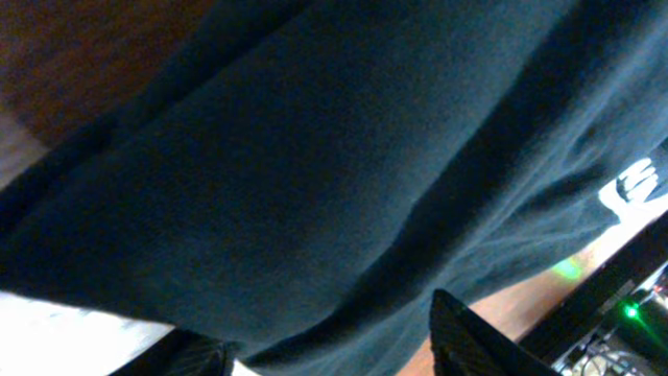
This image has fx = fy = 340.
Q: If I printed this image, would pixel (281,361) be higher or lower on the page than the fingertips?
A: lower
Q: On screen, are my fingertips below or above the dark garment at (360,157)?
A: below
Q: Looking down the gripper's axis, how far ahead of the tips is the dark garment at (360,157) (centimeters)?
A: 0.8 centimeters
